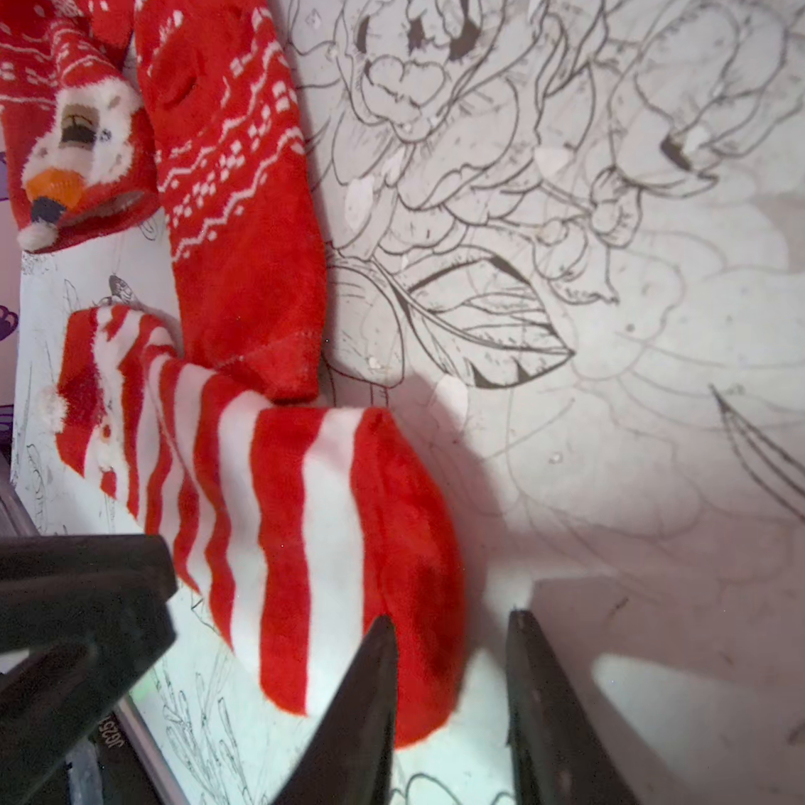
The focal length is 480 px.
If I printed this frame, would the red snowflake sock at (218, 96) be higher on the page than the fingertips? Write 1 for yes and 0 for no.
1.
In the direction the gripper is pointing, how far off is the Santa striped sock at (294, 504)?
Around 1.1 in to go.
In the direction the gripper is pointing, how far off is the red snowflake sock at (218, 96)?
Around 4.7 in to go.
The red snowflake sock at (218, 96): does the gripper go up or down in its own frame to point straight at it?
Shift up.
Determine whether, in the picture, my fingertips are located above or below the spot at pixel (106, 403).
The fingertips appear below the spot at pixel (106, 403) in the picture.
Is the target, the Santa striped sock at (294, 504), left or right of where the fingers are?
For the Santa striped sock at (294, 504), it's left.
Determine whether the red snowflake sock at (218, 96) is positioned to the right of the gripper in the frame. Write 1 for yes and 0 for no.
0
